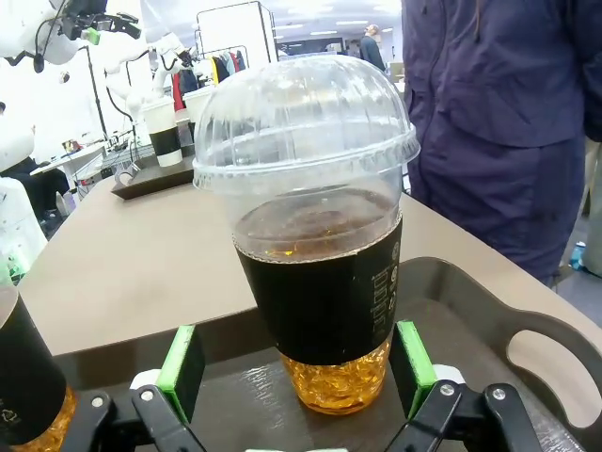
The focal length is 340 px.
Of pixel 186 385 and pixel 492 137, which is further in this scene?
pixel 492 137

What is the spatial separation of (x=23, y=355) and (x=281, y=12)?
5.575m

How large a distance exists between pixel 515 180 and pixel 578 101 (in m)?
0.150

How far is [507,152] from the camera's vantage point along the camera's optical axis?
15.08 inches

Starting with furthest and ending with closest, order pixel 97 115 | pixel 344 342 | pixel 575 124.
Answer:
pixel 97 115
pixel 575 124
pixel 344 342

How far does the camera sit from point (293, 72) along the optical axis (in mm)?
105

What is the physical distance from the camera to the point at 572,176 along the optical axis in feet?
1.175

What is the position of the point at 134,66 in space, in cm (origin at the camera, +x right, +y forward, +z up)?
(-144.8, 244.6, 145.3)

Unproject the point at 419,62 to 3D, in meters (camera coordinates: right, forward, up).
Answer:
(0.183, 0.463, 0.268)

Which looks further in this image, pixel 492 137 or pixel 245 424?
pixel 492 137

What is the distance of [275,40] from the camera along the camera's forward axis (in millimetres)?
4398

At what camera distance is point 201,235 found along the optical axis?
431 mm

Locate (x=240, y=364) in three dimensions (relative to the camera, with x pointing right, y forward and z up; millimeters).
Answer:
(-43, 227, -92)

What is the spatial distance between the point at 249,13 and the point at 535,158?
492.1 centimetres

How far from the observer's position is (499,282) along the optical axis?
263 mm

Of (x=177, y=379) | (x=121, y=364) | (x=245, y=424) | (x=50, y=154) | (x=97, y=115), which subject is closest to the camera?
(x=177, y=379)

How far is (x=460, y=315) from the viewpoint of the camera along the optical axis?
23.1 centimetres

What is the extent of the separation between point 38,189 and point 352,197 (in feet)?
10.721

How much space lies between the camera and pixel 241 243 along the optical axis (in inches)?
5.09

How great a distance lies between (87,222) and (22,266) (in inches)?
13.32

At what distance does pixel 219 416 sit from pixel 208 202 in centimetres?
39.8

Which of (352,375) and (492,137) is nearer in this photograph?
(352,375)

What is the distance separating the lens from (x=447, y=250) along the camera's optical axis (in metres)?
0.321
